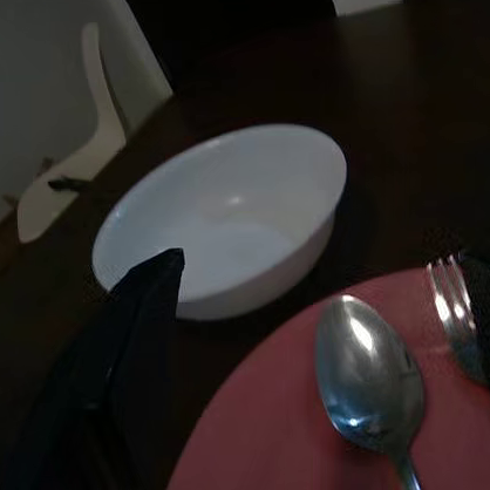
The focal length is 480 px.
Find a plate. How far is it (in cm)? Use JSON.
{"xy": [264, 436], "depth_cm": 17.5}
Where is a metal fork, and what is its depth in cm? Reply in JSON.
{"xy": [462, 331], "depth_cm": 18.1}
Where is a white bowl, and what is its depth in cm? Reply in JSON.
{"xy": [245, 202], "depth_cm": 32.1}
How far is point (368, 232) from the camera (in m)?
0.272
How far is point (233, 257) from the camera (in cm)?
29.2
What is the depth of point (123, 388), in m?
0.068
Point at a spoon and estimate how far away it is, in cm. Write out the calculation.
Pixel: (371, 389)
Opposite edges: (319, 392), (422, 392)
Apparent size = 422 - 319 = 103 px
Actual size ~ 3.7 cm
Distance from the camera = focal length * actual size / apparent size = 480 * 3.7 / 103 = 17.2 cm
